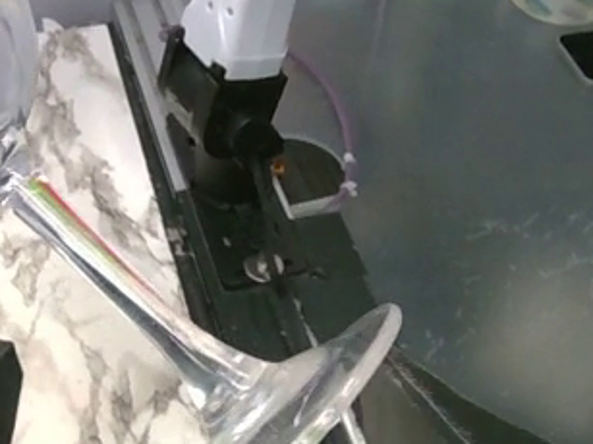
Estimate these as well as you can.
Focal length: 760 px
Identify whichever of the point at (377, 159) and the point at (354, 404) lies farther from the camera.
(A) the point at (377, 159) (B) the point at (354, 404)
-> (A)
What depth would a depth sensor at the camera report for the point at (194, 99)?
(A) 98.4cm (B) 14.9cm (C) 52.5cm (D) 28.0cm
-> (C)
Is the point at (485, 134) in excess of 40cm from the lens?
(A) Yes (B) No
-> (A)
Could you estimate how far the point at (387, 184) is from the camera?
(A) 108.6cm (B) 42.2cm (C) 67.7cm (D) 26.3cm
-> (C)
